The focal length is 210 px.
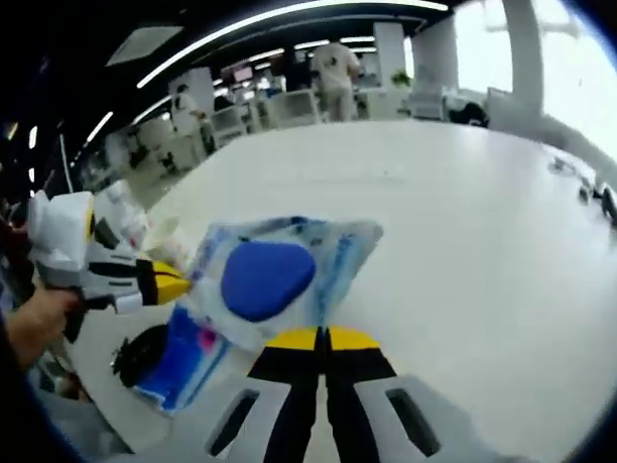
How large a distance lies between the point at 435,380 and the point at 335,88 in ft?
8.730

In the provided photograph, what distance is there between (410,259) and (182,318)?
11.32 inches

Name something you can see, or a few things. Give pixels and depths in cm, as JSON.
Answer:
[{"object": "packet", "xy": [272, 278], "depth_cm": 16.2}, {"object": "counter", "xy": [461, 238], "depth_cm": 25.3}, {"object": "blue wrapped pack", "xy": [182, 359], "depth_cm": 18.0}]

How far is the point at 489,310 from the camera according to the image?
6.47 inches

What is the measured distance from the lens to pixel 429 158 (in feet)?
1.515

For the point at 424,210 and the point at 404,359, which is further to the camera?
the point at 424,210

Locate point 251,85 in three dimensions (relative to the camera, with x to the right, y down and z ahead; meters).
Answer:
(-0.942, -2.330, 2.751)

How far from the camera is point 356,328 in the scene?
0.648 ft

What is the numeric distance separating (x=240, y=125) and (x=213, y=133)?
413 millimetres

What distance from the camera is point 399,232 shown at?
0.948 ft

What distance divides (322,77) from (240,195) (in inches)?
91.46

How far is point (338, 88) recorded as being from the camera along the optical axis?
2079mm

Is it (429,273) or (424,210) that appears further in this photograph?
(424,210)

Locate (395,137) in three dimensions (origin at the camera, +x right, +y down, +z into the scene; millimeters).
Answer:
(284, -311, 615)

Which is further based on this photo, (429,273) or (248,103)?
(248,103)

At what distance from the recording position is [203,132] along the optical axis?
2.901 meters

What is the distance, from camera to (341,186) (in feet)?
1.368

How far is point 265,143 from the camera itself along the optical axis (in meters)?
0.794
